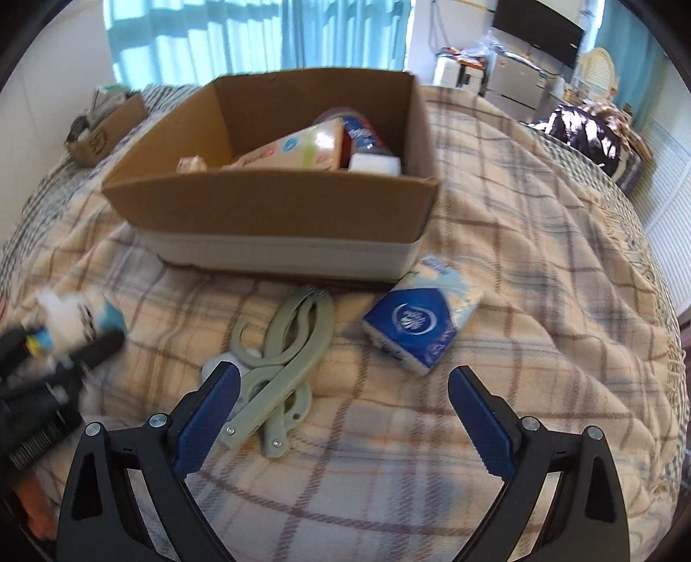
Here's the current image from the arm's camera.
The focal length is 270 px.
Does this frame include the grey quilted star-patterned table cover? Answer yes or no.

no

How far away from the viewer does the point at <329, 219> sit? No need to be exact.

128 mm

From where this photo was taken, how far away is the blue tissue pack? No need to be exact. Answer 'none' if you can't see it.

156 mm

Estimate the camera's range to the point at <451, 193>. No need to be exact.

227 mm

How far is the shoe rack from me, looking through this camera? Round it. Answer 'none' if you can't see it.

none

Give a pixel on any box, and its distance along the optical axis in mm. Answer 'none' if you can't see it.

<276, 208>, 124 mm

